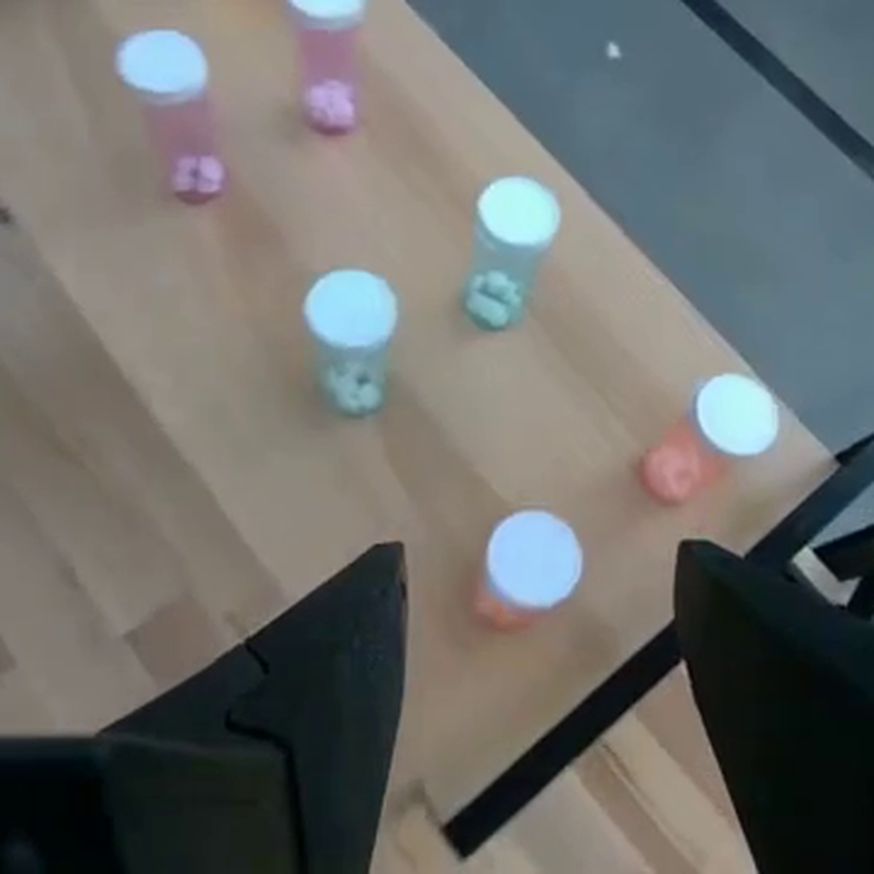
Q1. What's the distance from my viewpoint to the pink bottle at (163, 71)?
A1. 10.1 inches or so.

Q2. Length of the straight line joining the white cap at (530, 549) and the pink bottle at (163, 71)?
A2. 7.7 inches or so.

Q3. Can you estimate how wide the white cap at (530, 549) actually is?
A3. About 1.0 inches.

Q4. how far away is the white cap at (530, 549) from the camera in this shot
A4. Maybe 8.5 inches.

